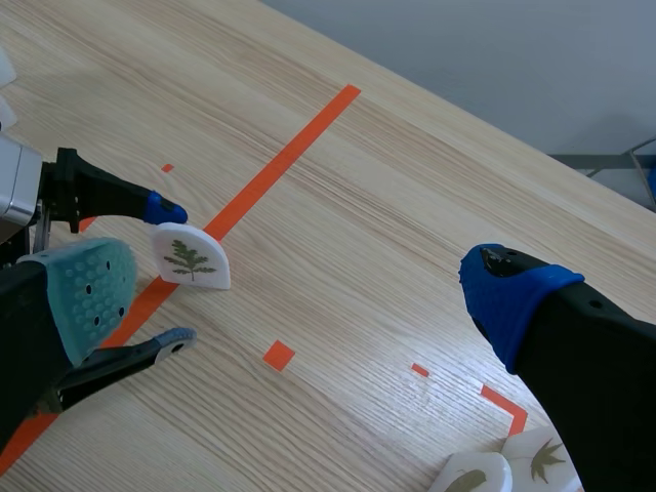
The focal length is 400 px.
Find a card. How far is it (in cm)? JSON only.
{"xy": [190, 258], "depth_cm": 29.9}
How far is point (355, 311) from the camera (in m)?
0.356
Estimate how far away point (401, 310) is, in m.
0.363
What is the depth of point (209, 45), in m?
0.495
